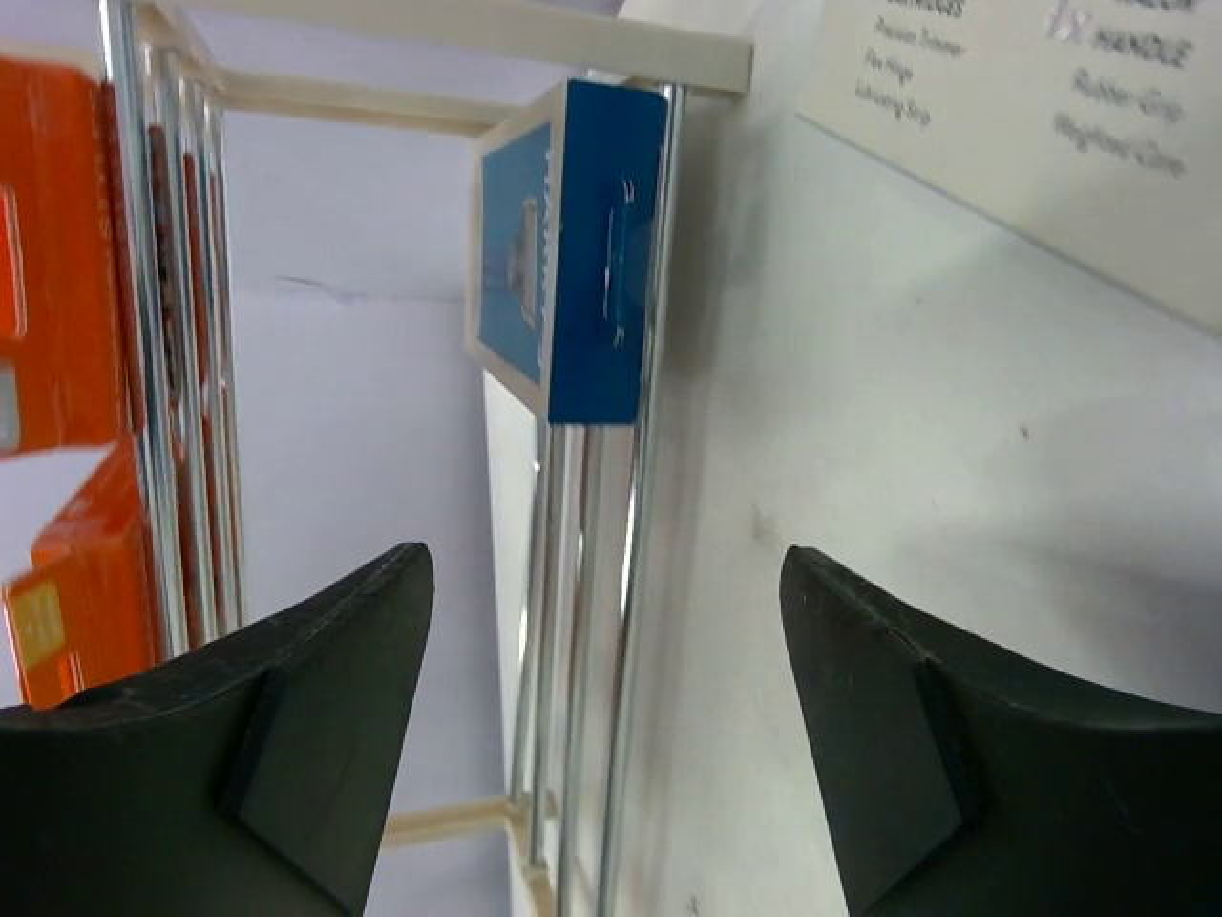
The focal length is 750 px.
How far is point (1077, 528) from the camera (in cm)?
14.2
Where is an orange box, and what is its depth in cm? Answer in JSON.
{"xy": [62, 323], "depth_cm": 19.7}
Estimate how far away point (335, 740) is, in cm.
9.9
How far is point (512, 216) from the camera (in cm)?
31.3
